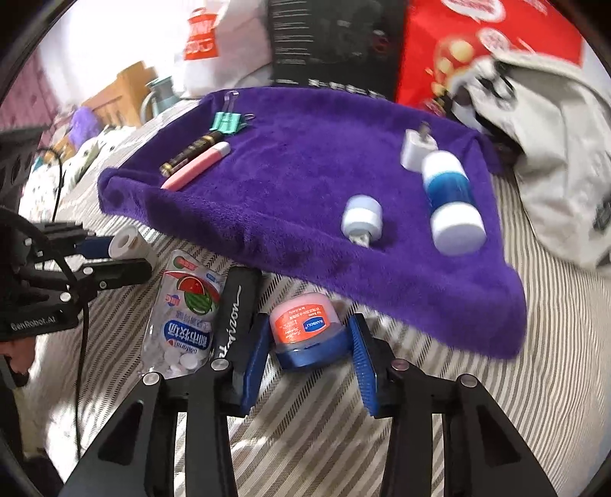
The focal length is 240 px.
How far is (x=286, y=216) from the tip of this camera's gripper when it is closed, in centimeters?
7.5

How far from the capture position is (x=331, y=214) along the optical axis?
159 millimetres

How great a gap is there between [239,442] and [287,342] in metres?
0.063

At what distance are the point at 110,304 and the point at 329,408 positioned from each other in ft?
0.564

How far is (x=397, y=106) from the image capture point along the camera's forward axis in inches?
7.88

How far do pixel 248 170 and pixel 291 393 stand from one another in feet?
0.572

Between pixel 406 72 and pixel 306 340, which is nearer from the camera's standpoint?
pixel 306 340

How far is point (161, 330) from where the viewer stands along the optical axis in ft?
0.290

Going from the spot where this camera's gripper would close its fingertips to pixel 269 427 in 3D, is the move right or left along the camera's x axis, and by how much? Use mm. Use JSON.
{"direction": "left", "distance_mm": 22}

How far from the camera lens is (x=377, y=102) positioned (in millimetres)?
206

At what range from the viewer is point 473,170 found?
15.7cm

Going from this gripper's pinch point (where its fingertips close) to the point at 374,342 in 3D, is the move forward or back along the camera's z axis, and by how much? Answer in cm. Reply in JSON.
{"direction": "back", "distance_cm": 3.5}

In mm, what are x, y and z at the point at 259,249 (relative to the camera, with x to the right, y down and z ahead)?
(-28, -6, 127)

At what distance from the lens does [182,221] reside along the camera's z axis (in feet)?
0.456

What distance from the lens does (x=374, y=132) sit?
0.220m

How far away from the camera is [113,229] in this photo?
0.566 ft

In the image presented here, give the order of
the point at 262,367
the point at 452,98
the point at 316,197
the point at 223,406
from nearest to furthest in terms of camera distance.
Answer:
the point at 223,406 < the point at 262,367 < the point at 316,197 < the point at 452,98

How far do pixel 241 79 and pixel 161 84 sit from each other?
251mm

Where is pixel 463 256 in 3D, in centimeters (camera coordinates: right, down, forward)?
(10.0, -0.2, 13.0)

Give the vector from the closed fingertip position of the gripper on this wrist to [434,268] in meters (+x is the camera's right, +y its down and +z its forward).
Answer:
(0.077, -0.031, 0.004)

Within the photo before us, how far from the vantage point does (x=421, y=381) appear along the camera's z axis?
0.066 metres

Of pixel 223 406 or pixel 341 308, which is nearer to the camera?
pixel 223 406

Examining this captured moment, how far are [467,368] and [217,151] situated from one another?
26.2 cm

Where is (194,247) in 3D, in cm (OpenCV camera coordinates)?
(-8.4, -0.9, 15.5)

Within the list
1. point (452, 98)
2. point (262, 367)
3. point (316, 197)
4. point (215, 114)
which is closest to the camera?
point (262, 367)

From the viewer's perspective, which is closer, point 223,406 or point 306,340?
point 223,406

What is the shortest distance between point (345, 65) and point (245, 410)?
1.238 ft
